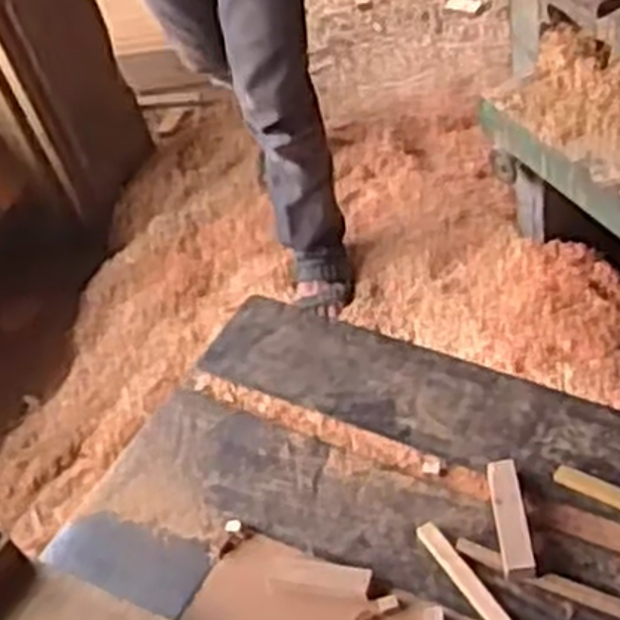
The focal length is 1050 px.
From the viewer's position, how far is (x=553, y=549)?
0.892 meters

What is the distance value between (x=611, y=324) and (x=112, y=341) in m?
1.043

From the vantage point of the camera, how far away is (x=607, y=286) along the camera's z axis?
1.777m

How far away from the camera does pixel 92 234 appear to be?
97.77 inches

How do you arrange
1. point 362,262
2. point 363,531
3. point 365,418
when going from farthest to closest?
point 362,262 > point 365,418 > point 363,531

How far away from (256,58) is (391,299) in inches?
20.17

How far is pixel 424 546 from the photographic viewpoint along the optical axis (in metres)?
0.926

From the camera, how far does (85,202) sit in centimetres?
245.9

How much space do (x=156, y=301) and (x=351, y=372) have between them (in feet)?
3.998

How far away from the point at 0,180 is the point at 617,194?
1536 mm

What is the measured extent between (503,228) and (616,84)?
605 mm

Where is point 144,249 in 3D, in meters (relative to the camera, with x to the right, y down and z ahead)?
(-0.344, -0.122, 2.388)

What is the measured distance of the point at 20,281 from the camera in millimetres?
2376

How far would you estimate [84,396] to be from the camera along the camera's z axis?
2145mm

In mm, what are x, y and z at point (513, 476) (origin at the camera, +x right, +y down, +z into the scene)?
(185, 151, 936)

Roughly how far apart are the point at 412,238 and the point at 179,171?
2.103 feet

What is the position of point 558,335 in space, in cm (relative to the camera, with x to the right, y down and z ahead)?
(40.0, 3.8, 167.3)

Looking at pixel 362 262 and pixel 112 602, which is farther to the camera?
pixel 362 262

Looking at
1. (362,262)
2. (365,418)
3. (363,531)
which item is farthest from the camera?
(362,262)

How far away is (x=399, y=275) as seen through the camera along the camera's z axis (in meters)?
2.088

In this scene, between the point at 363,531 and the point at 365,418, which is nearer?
the point at 363,531

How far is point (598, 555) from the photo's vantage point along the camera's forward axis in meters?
0.884
